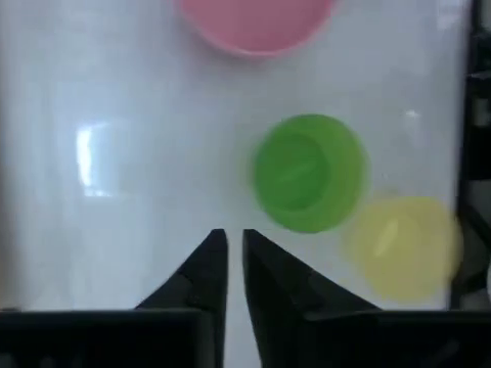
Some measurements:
Query: Before I do anything, I need to know how wide the small lime-green plastic bowl at x=309, y=188 is.
[a] 25.3 cm
[b] 13.4 cm
Result: [b] 13.4 cm
Query: Tell me the distance between the small yellow plastic bowl at x=403, y=248 and the small lime-green plastic bowl at x=309, y=188.
[a] 14.7 cm
[b] 23.1 cm
Result: [a] 14.7 cm
